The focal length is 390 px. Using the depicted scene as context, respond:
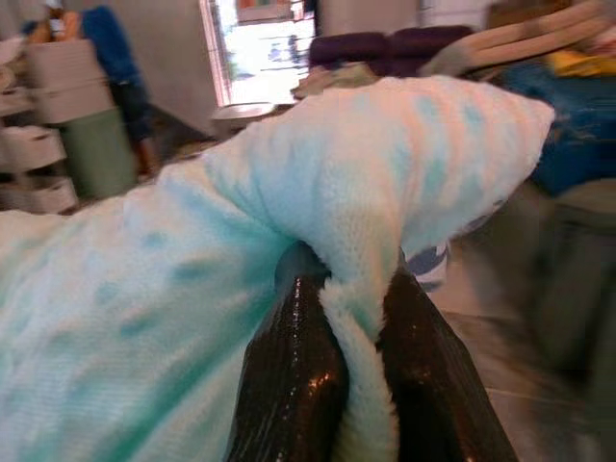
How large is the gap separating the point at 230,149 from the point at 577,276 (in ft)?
3.511

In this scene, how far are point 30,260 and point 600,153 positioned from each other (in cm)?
113.1

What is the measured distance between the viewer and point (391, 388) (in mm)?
59

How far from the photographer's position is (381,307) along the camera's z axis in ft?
0.212

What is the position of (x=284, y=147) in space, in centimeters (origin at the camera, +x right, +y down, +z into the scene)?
(-0.6, -2.1, 10.2)

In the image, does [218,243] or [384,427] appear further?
[218,243]

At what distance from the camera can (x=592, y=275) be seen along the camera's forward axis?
89.3 cm

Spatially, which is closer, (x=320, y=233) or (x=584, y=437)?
(x=320, y=233)

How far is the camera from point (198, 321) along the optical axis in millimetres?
99

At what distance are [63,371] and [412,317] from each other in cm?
8.2

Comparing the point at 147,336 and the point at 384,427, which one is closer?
the point at 384,427

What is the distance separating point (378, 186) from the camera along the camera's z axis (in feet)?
0.260

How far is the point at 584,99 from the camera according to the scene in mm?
962

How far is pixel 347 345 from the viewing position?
6.1 cm

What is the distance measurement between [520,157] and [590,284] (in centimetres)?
98.8

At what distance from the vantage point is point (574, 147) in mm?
973

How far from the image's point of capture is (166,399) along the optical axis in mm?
88

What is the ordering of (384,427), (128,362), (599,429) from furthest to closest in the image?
(599,429), (128,362), (384,427)

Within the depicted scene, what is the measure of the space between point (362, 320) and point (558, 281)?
1162 mm

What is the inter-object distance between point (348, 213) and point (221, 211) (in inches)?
1.92

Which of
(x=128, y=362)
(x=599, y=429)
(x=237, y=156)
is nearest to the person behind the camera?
(x=128, y=362)

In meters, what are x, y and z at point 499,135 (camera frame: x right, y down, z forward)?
(0.058, -0.028, 0.117)

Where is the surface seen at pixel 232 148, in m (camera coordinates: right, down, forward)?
(-0.024, -0.025, 0.124)
